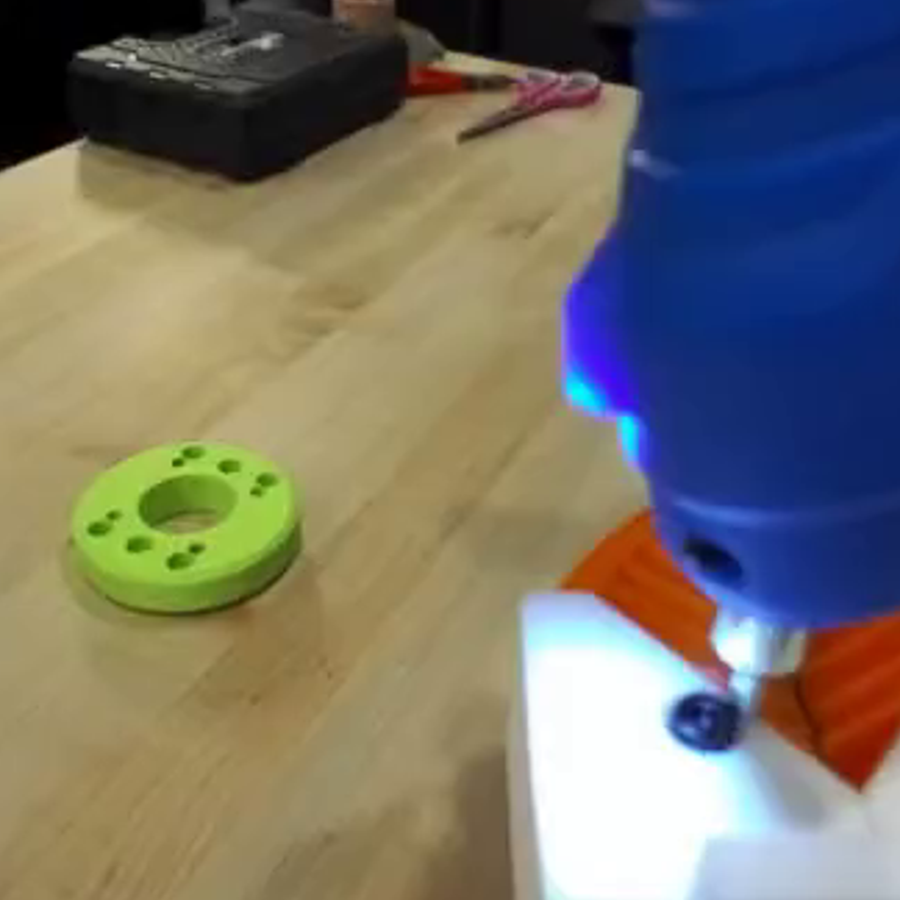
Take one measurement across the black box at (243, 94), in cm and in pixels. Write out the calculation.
True size ~ 26.8 cm
Edges: (87, 134), (407, 54)
Size in pixels = sqrt((407 - 87)**2 + (134 - 54)**2) = 330 px
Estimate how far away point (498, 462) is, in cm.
47.6
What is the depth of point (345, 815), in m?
0.322
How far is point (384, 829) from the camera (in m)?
0.319
